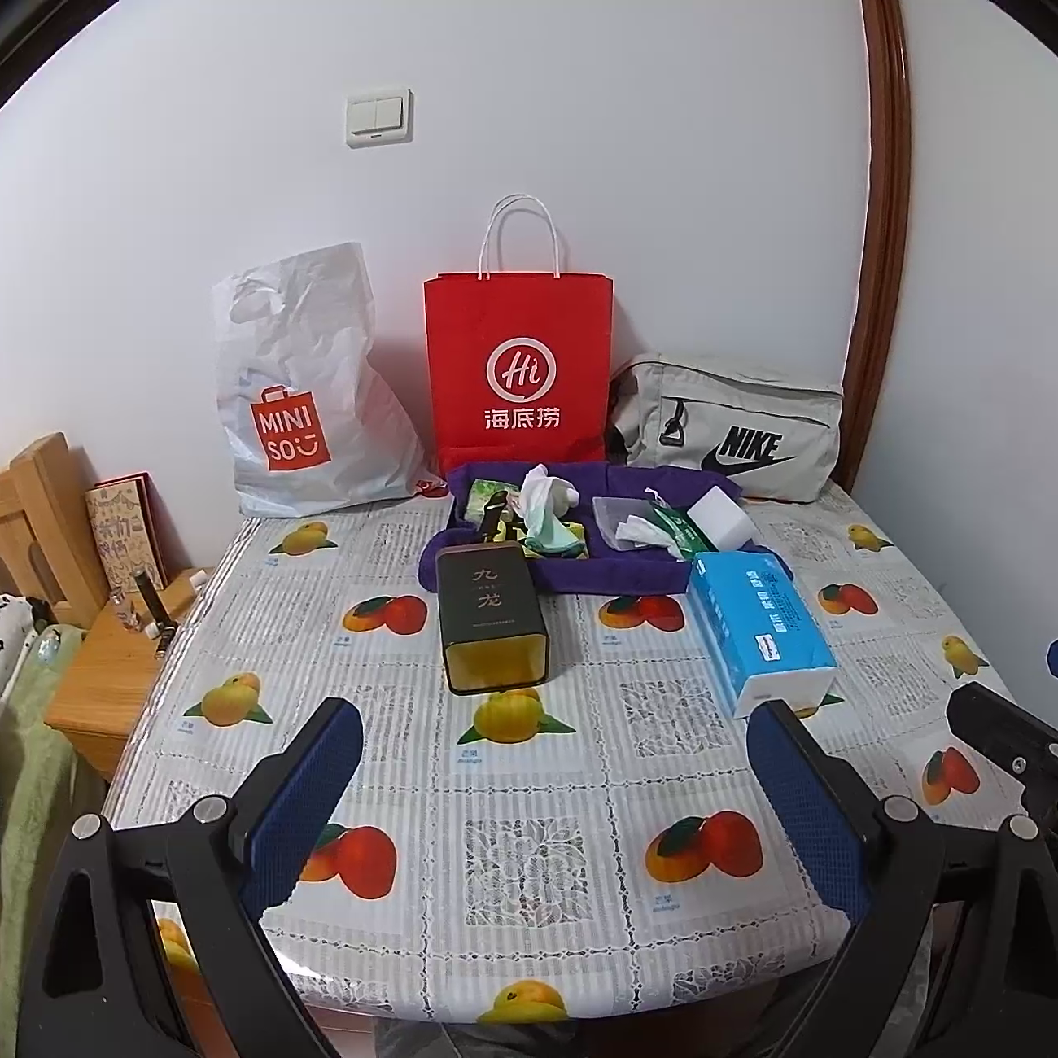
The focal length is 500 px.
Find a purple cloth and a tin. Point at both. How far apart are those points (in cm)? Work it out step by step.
Purple cloth: pixel (629, 570), depth ~ 48.1 cm
Tin: pixel (490, 618), depth ~ 37.5 cm
Offset in the image plane ~ 12.6 cm
Depth offset = 48.1 - 37.5 = 10.6 cm
Straight-line distance = sqrt(offset in the image plane**2 + depth offset**2) = sqrt(12.6**2 + 10.6**2) = 16.5 cm
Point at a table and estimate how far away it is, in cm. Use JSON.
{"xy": [563, 896], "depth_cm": 26.3}
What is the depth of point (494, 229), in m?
0.569
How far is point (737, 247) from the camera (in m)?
0.620
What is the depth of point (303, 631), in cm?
43.4
